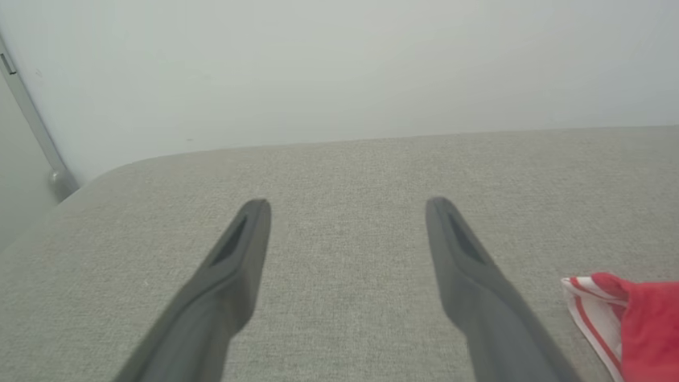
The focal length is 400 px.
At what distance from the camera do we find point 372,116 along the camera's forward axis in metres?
0.690

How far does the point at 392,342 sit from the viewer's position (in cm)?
22.9

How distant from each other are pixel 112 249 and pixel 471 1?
565 mm

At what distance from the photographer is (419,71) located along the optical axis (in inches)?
25.11

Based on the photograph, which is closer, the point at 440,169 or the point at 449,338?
the point at 449,338

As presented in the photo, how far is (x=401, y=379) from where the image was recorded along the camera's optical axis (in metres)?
0.211

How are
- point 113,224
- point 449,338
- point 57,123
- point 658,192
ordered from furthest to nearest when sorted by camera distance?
point 57,123, point 113,224, point 658,192, point 449,338

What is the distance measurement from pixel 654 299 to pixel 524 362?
17.7 cm

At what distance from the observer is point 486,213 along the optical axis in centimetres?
31.6

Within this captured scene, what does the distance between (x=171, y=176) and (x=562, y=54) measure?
59.6 centimetres

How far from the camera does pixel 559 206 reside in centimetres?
31.1

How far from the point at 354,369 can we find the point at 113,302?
182 millimetres

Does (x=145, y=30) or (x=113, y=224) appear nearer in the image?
(x=113, y=224)

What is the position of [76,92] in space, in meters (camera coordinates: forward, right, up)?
(0.740, -0.485, 0.183)

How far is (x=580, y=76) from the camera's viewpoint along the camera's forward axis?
23.97 inches

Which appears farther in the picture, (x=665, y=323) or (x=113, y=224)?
(x=113, y=224)

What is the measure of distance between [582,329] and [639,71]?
58.0cm

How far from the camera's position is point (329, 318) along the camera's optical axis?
25.0 cm

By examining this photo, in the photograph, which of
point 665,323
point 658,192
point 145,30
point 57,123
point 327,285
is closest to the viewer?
point 665,323

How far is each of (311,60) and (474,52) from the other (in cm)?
26.4

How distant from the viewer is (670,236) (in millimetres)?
267

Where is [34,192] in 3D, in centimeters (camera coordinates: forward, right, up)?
(76.6, -57.7, -0.3)

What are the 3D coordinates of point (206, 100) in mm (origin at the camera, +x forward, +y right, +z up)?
(717, -238, 163)
